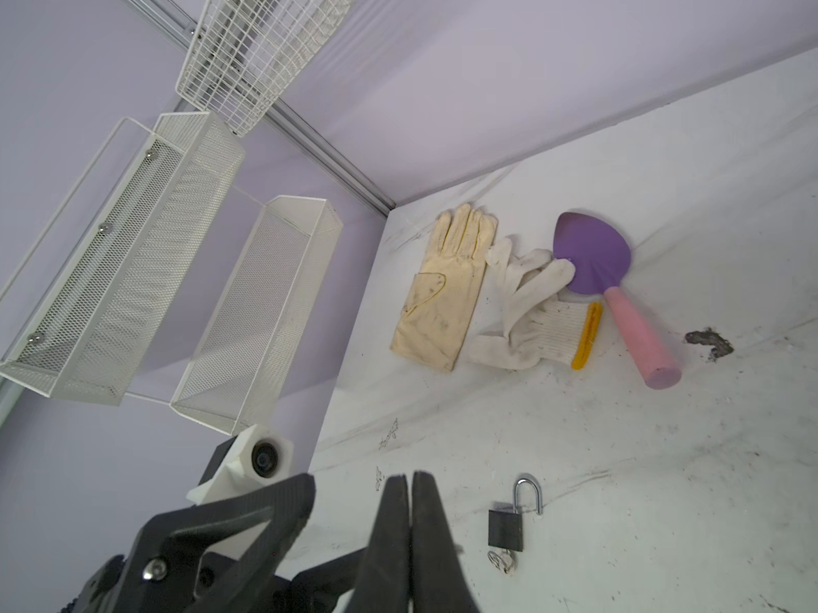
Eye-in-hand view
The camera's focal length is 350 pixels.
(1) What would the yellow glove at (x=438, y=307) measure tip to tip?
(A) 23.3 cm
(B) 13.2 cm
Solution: A
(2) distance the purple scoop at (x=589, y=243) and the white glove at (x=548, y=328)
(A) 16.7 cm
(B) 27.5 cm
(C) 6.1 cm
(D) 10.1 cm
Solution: D
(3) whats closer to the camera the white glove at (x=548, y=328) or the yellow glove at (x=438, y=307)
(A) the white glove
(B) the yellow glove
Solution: A
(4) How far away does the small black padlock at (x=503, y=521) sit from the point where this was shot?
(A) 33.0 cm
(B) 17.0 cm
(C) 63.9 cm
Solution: A
